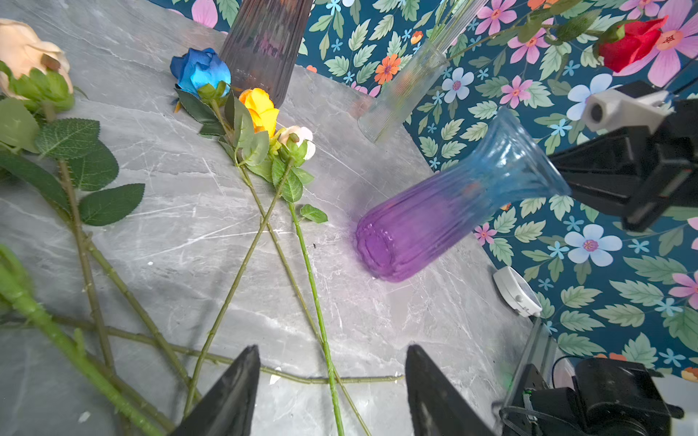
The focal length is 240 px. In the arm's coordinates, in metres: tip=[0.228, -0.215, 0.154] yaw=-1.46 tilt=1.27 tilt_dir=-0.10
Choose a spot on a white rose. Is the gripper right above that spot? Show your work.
White rose: at (308, 148)
Where the gripper would land: (226, 410)
Offset right in the image ≈ 0.021 m
Offset up in the image ≈ 0.279 m
Image right, in the arm's axes = (cos(yaw), sin(yaw)) = (cos(-1.46), sin(-1.46)) = (0.111, -0.994)
Image up, in the arm's axes = (-sin(yaw), cos(yaw)) = (0.994, 0.111)
Move = offset right * image right + offset up * image up = 0.021 * (0.111, -0.994) + 0.279 * (0.994, 0.111) = (0.280, 0.010) m
New position = tip + move = (0.228, -0.215) + (0.280, 0.010) = (0.508, -0.205) m
Length of the move = sqrt(0.280^2 + 0.010^2) = 0.280 m
Lined up (within 0.02 m)? 0.280 >= 0.02, so no
